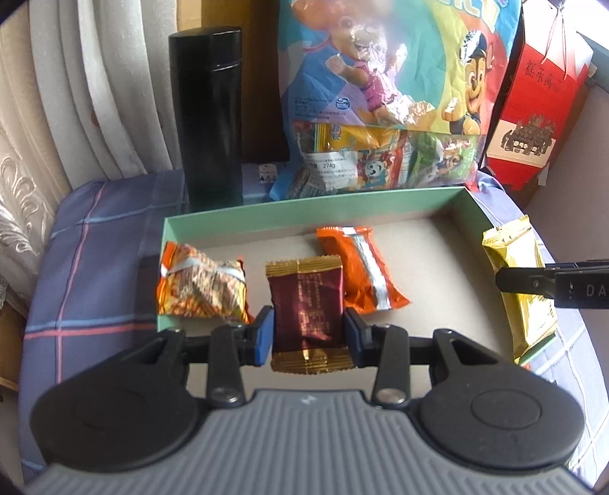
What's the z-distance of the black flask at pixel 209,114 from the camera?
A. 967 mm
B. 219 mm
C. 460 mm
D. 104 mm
B. 219 mm

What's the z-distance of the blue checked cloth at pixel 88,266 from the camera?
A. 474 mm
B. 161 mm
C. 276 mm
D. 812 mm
C. 276 mm

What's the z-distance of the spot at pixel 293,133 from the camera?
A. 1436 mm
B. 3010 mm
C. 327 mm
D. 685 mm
C. 327 mm

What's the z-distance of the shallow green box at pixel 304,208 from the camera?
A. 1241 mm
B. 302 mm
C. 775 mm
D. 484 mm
B. 302 mm

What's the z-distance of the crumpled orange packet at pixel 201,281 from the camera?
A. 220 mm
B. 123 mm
A. 220 mm

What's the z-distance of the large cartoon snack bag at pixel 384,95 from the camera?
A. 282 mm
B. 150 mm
A. 282 mm

